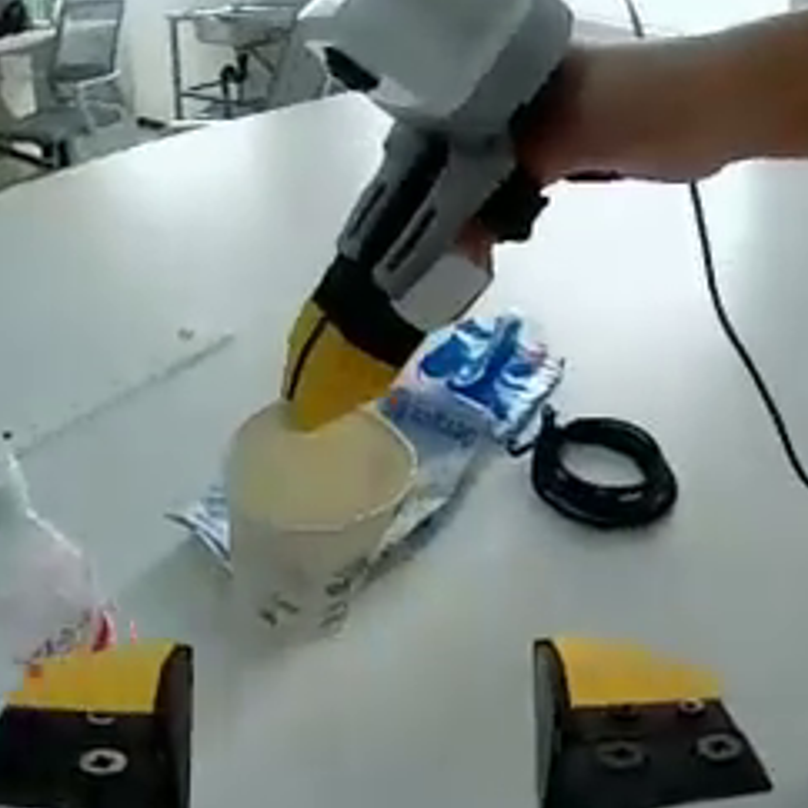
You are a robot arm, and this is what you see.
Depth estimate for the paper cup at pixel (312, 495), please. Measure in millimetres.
around 244 mm
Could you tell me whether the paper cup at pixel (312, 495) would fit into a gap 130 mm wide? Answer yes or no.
yes
